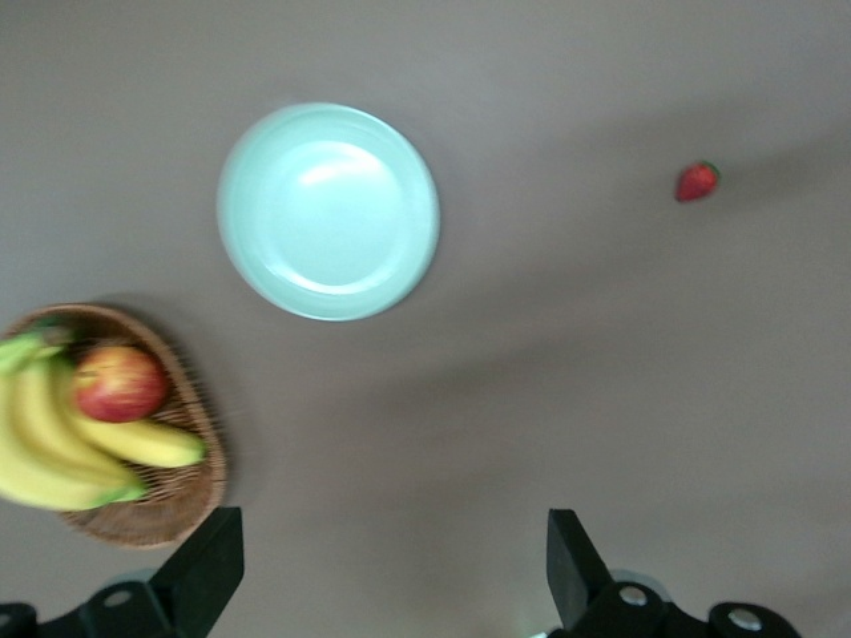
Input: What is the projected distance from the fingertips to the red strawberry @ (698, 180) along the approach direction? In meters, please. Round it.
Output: The red strawberry @ (698, 180): 0.32 meters.
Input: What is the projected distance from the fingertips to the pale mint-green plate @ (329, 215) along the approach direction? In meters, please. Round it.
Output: The pale mint-green plate @ (329, 215): 0.34 meters.
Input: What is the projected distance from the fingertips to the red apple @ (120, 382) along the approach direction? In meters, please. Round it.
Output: The red apple @ (120, 382): 0.31 meters.
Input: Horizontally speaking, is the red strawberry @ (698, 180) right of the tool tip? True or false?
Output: True.
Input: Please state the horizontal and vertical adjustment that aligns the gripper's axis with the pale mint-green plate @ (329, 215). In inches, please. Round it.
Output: Shift 3 inches left and 5 inches up.
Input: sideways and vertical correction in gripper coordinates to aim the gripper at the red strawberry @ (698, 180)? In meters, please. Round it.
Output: Move 0.26 meters right and 0.17 meters up.
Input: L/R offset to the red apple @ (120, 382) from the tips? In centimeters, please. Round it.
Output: About 28 centimeters left.
